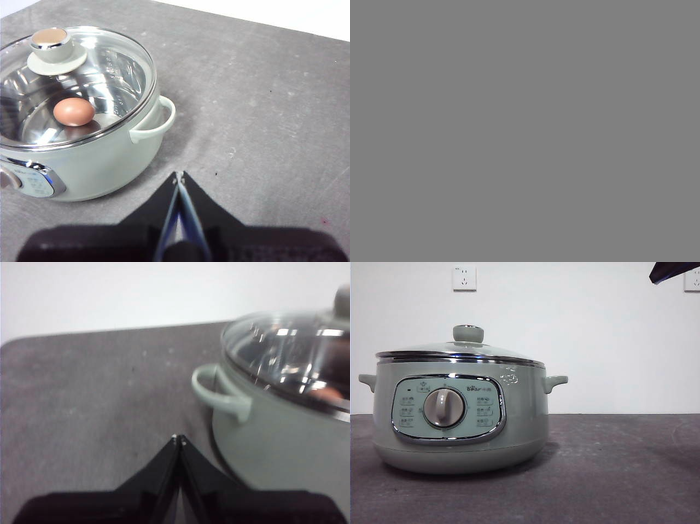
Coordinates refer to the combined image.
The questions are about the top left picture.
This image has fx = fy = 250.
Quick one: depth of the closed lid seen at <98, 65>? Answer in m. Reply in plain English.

The closed lid seen at <98, 65> sits 0.411 metres from the camera.

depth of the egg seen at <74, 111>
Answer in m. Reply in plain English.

The egg seen at <74, 111> is at a depth of 0.361 metres.

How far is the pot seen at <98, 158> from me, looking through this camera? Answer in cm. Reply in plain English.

Seen from the camera, the pot seen at <98, 158> lies at a depth of 28.3 centimetres.

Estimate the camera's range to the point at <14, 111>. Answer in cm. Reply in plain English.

Measured from the camera, the point at <14, 111> is 36.0 centimetres away.

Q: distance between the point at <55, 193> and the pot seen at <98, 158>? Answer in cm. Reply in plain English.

The segment joining the point at <55, 193> and the pot seen at <98, 158> has a length of 7.0 centimetres.

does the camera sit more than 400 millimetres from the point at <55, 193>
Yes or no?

No.

